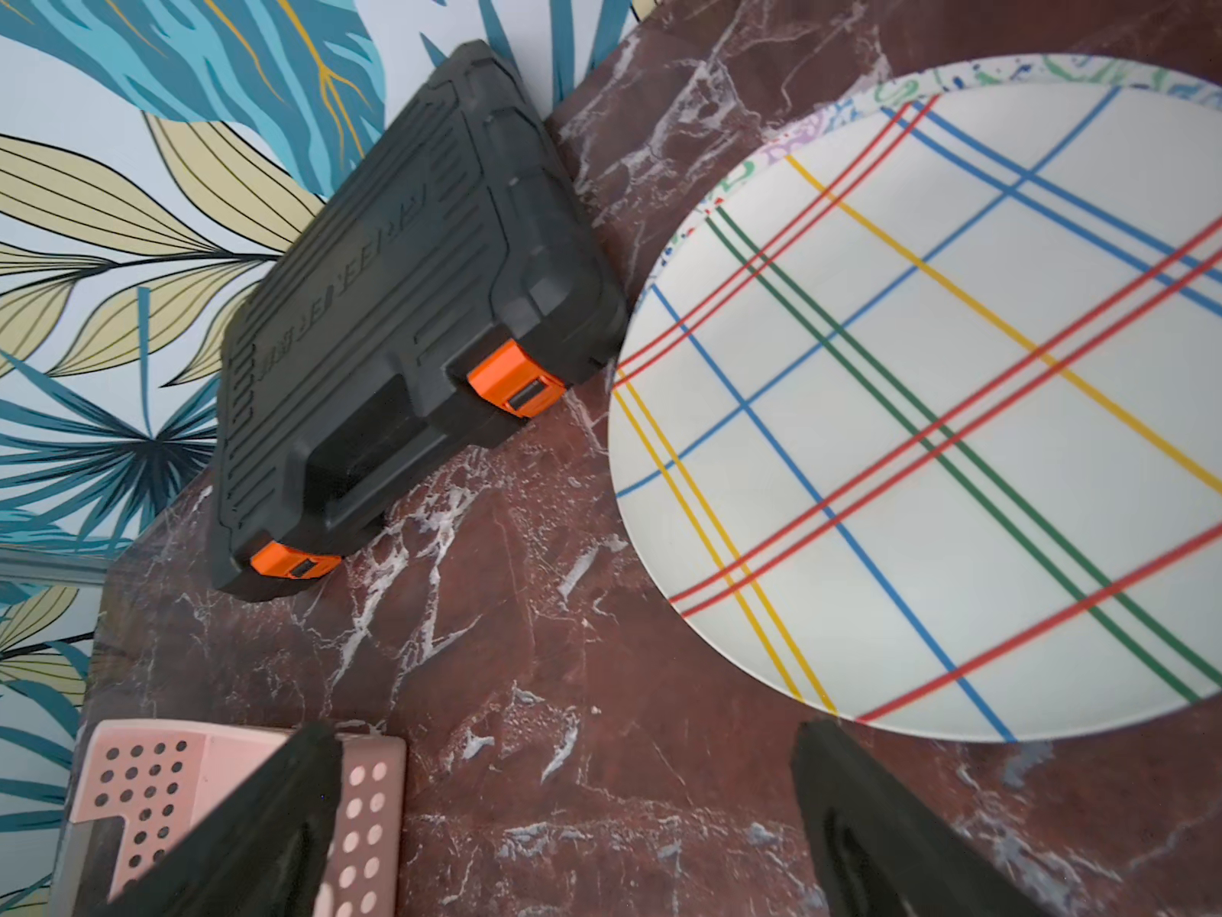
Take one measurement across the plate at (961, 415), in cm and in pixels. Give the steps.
Real span ≈ 25.1 cm
Opposite edges: (960, 92), (960, 738)
Apparent span = 738 - 92 = 646 px
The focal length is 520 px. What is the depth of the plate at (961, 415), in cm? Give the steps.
Distance = focal length × real span / apparent span = 520 × 25.1 / 646 = 20.2 cm
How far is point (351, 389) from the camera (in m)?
0.340
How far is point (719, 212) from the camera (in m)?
0.287
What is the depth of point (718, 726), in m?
0.231
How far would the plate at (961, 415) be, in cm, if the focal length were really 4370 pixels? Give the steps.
Distance = focal length × real span / apparent span = 4370 × 25.1 / 646 = 169.8 cm
